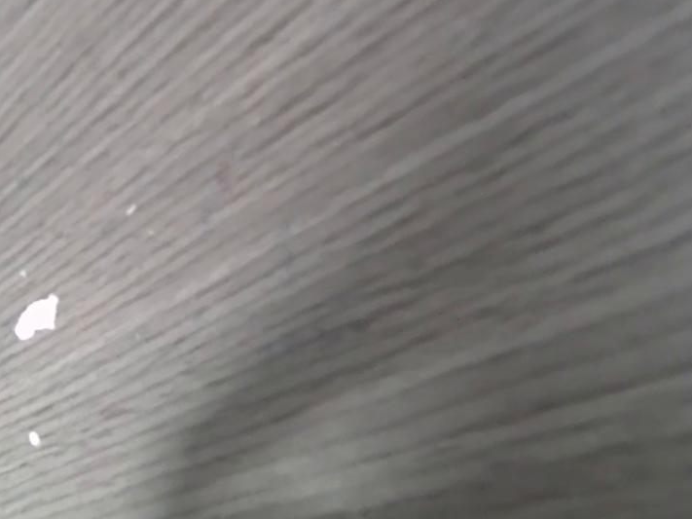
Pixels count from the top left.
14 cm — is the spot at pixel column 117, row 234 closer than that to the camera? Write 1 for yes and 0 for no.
1
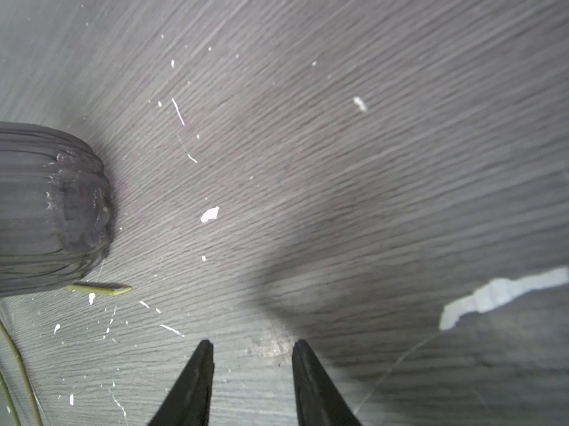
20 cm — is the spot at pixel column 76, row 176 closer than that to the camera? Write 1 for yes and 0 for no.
1
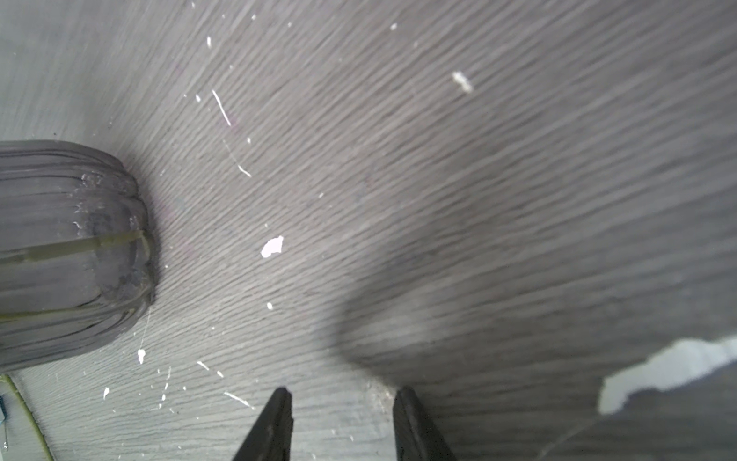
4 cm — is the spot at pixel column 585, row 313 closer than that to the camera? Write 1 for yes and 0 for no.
0
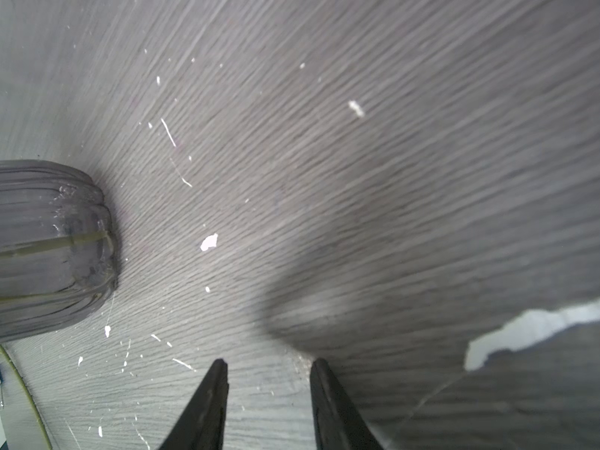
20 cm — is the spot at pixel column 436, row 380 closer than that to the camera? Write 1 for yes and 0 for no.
1
